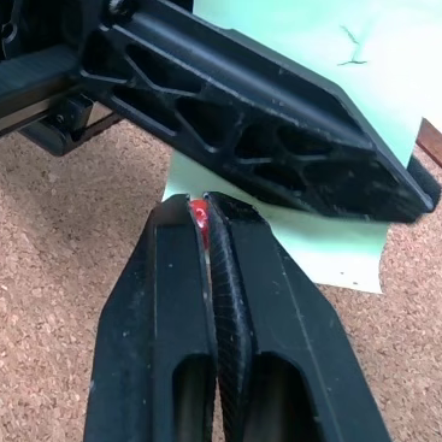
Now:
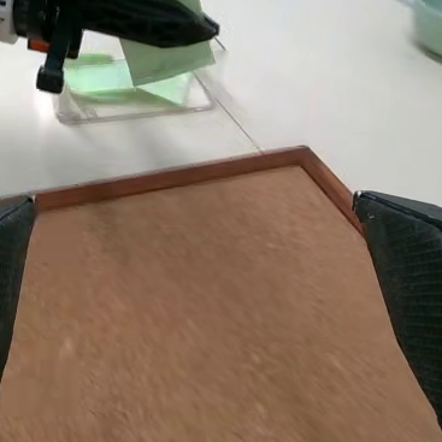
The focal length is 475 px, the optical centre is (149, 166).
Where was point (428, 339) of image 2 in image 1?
on the gripper
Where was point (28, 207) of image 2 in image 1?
on the gripper
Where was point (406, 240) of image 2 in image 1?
on the gripper
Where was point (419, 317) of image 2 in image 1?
on the gripper
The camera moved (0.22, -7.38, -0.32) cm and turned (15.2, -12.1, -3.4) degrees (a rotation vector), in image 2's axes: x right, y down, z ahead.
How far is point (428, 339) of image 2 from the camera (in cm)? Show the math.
In image 1: it moves with the camera, so can't triangulate
Depth ≈ 7.6 cm
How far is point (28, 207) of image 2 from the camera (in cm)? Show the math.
In image 1: it moves with the camera, so can't triangulate
Depth ≈ 9.9 cm
